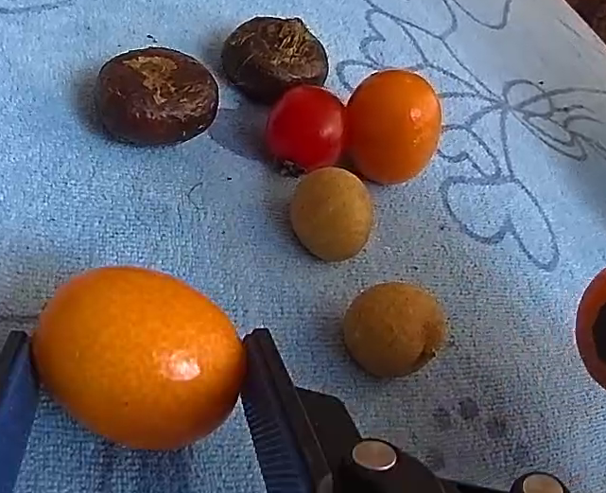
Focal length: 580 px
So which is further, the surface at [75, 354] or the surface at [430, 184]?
the surface at [430, 184]
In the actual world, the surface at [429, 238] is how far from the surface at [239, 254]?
about 0.074 meters
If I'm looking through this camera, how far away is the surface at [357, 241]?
about 0.172 meters
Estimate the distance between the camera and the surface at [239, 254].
about 0.168 meters
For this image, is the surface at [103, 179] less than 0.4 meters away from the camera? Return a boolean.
true
